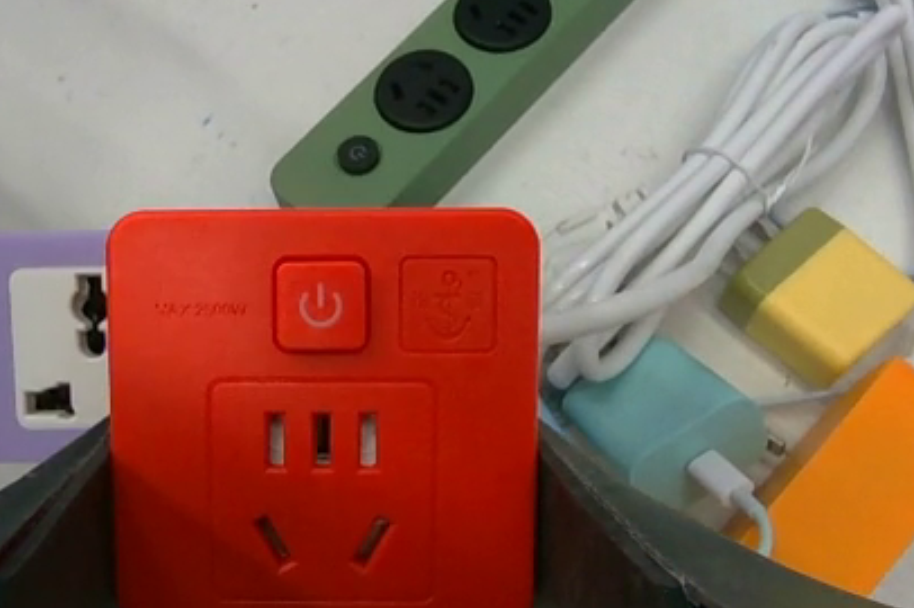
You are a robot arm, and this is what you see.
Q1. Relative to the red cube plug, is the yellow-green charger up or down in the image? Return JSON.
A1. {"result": "up"}

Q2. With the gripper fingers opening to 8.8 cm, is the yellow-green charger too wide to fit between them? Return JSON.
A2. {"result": false}

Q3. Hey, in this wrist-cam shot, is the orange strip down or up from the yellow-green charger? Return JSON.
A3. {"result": "down"}

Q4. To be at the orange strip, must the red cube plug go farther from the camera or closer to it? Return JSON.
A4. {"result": "farther"}

